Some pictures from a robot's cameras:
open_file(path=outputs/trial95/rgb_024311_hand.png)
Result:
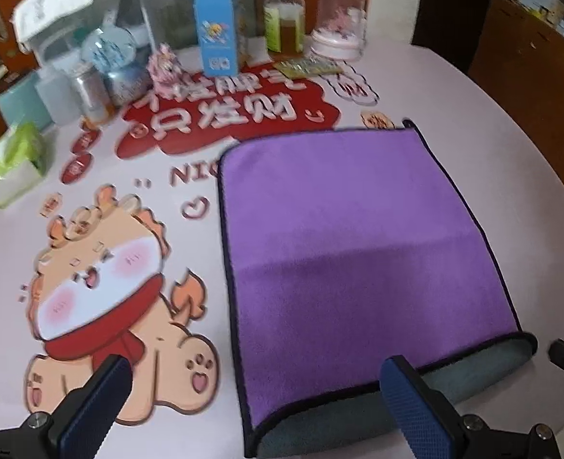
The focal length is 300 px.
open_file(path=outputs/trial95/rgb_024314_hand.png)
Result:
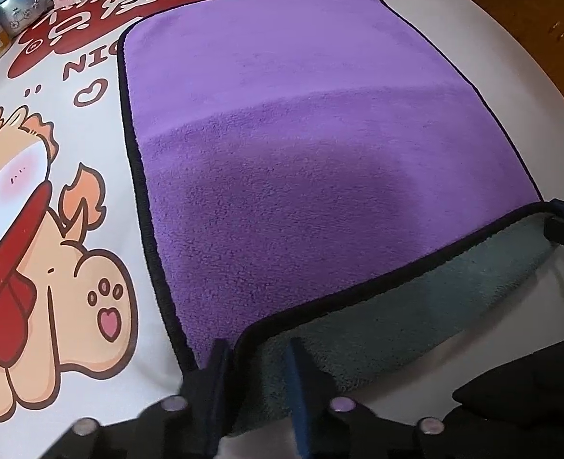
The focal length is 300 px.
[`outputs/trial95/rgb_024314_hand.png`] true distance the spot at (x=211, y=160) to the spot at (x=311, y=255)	7.3 cm
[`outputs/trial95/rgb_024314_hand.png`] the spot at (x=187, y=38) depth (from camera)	19.6 cm
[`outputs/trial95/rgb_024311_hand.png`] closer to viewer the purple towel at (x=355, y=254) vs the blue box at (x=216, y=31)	The purple towel
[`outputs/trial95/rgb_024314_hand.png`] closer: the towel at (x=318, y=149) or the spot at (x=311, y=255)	The spot at (x=311, y=255)
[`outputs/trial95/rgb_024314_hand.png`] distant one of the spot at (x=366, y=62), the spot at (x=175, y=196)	The spot at (x=366, y=62)
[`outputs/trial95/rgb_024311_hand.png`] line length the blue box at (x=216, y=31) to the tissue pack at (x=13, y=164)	37.6 cm
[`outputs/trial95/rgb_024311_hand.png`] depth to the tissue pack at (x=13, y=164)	29.1 cm
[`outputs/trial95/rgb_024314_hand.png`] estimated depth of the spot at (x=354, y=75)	19.2 cm
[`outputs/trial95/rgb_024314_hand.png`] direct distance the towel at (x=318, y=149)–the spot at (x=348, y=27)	15.8 cm
